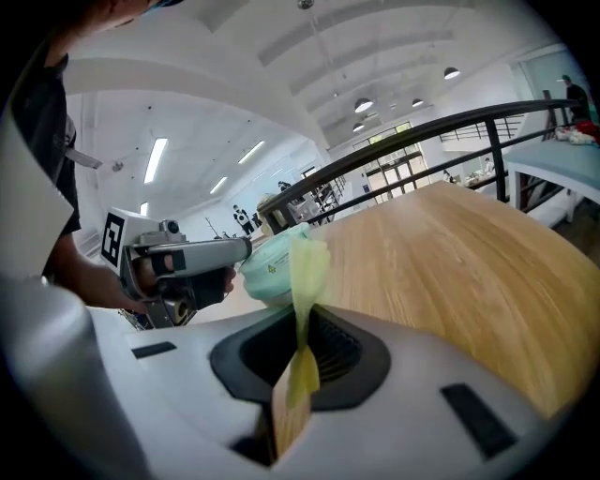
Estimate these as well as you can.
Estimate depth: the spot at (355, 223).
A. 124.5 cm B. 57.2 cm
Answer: B
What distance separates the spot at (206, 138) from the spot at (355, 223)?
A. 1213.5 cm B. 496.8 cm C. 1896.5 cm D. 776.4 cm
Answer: B
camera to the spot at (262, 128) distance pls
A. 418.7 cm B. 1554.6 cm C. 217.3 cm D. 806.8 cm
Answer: A
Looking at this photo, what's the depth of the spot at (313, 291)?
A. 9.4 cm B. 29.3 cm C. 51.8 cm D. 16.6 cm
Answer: A
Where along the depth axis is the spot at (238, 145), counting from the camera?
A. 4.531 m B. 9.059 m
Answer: A
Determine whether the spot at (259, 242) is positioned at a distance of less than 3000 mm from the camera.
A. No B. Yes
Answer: B
